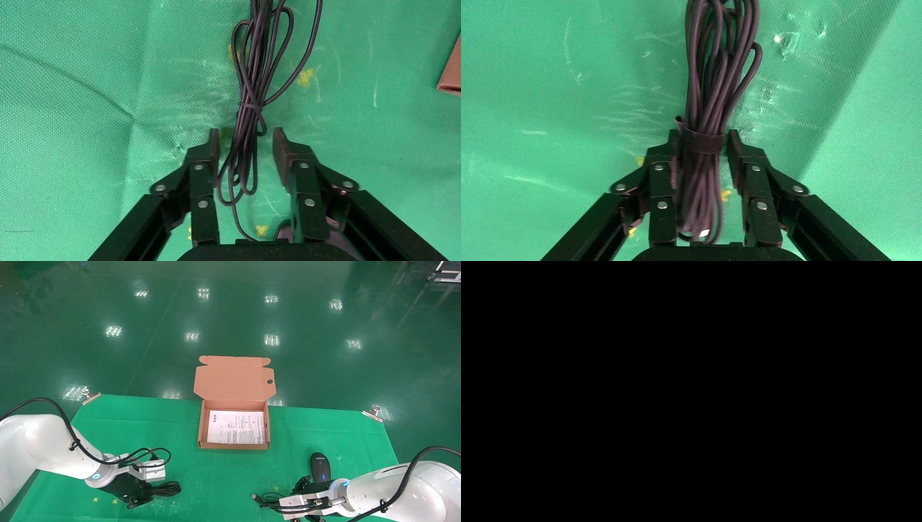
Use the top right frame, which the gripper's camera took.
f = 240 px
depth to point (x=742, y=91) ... 14 centimetres
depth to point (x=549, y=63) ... 15 centimetres
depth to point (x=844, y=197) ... 18 centimetres
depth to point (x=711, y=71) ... 14 centimetres
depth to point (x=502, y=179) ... 19 centimetres
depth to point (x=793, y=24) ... 14 centimetres
